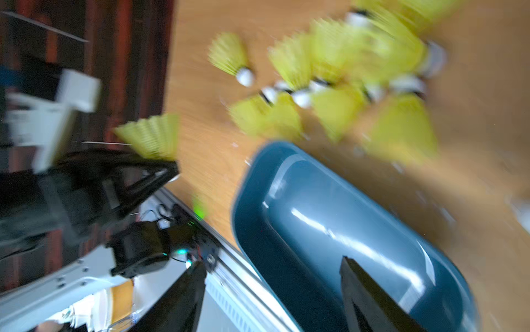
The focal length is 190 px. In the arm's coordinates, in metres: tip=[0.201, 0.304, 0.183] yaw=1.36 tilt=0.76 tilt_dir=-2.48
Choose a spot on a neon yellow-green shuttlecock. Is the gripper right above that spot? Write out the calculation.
Neon yellow-green shuttlecock: at (402, 140)
Spot straight below the gripper: (348, 208)
Gap right in the image ≈ 0.055 m
Gap up in the image ≈ 0.074 m
Image right, in the arm's axes = (cos(yaw), sin(yaw)) = (cos(1.36), sin(1.36)) = (0.209, 0.978)
Image up, in the arm's axes = (-sin(yaw), cos(yaw)) = (-0.978, 0.209)
Move = gap right · image right + gap up · image up = 0.055 · (0.209, 0.978) + 0.074 · (-0.978, 0.209) = (-0.061, 0.069) m
New position = tip + move = (0.201, 0.304) + (-0.061, 0.069) = (0.140, 0.373) m
Length of the move = √((-0.061)² + 0.069²) = 0.092 m
Lined up (within 0.02 m)? 0.092 ≥ 0.02, so no
